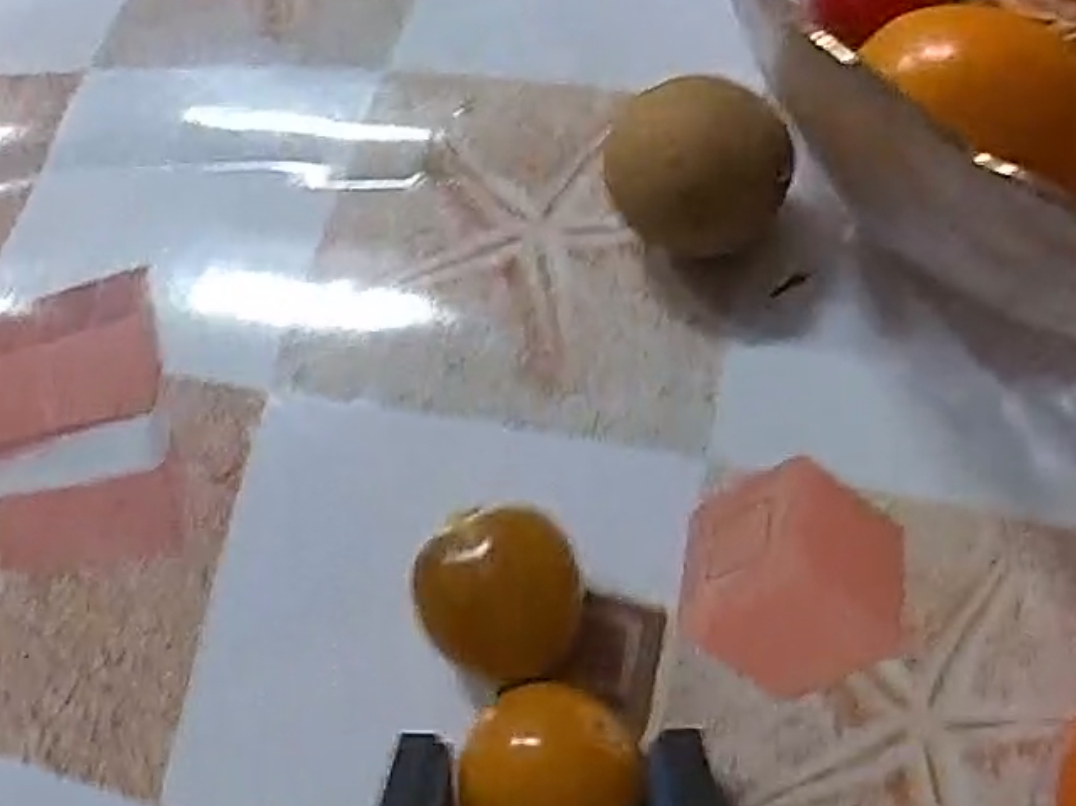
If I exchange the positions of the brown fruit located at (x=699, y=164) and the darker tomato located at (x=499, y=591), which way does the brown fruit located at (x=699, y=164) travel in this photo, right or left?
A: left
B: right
A
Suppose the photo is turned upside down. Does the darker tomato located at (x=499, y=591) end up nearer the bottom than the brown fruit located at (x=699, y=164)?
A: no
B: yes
A
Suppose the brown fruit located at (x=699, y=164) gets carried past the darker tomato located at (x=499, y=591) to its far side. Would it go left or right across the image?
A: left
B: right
A
